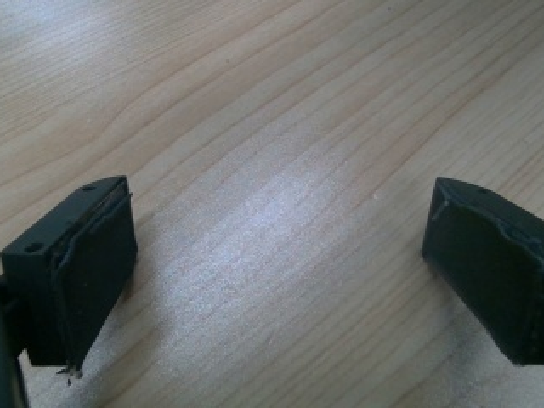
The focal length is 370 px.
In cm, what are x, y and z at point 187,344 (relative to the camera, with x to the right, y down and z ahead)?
(-2.1, 3.5, 9.2)

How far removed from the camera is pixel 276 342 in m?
0.094

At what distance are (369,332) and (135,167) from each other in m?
0.082

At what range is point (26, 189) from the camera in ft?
0.350

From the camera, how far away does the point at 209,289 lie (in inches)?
3.86

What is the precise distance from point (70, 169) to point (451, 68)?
0.442ft

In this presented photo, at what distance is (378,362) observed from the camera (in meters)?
0.093

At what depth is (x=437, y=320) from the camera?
0.323 ft

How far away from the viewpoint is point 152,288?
9.7 cm

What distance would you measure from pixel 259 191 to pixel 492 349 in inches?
2.93

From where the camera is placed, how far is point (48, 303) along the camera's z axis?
0.061 metres

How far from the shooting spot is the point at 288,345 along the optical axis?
0.094 meters

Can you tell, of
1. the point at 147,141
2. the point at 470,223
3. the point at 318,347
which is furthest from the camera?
the point at 147,141

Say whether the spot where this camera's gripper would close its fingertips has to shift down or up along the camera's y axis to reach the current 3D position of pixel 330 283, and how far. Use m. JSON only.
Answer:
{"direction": "down", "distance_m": 0.019}

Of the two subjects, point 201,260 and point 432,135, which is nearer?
point 201,260

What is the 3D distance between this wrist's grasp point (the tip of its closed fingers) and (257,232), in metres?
0.013

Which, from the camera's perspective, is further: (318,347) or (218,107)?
(218,107)

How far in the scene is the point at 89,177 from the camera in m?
0.110

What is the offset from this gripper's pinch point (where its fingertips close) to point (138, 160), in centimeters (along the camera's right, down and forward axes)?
(-4.7, -1.5, 0.1)

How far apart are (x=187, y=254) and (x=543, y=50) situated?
0.150 m

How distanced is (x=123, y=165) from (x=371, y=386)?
0.093 m

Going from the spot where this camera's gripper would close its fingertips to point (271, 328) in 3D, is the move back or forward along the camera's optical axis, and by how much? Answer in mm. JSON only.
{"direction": "back", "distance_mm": 17}

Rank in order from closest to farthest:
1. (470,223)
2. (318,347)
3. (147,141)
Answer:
(470,223) < (318,347) < (147,141)

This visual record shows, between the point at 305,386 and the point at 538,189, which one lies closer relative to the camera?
the point at 305,386

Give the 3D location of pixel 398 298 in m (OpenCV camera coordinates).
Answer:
(0.034, 0.025, 0.100)

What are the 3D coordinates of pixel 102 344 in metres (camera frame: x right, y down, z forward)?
(-0.043, 0.035, 0.091)
